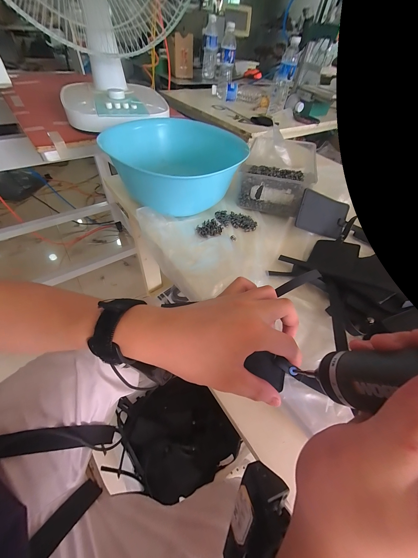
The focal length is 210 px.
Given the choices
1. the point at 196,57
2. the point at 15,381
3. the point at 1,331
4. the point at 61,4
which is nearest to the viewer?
the point at 1,331

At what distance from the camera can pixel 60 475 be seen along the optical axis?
31.5 cm

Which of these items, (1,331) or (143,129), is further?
(143,129)

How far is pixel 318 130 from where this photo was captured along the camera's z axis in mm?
909

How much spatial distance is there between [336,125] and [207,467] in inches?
51.16

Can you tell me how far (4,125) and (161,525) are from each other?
4.149 ft

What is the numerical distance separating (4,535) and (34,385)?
6.83 inches

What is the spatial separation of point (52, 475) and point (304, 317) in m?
0.42

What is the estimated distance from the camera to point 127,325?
0.604ft

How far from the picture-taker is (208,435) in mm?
590

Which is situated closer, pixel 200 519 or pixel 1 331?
pixel 1 331

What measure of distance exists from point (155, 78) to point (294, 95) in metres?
0.79

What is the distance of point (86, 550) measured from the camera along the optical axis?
0.898 feet

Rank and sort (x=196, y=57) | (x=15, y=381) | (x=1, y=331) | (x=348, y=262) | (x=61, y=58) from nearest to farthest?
(x=1, y=331) < (x=348, y=262) < (x=15, y=381) < (x=196, y=57) < (x=61, y=58)

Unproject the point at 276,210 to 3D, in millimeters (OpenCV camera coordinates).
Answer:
(125, -126, 389)

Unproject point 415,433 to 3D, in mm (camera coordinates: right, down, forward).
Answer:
(84, 63, 86)

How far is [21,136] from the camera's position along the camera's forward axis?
589 mm

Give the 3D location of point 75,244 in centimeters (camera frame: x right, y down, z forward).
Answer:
(-83.8, -21.4, 132.2)

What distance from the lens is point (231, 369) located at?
17.5 cm

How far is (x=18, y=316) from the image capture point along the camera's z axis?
21.8 centimetres

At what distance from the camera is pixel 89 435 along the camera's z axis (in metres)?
0.38

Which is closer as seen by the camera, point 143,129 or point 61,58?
point 143,129

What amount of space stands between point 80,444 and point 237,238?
43.4 centimetres
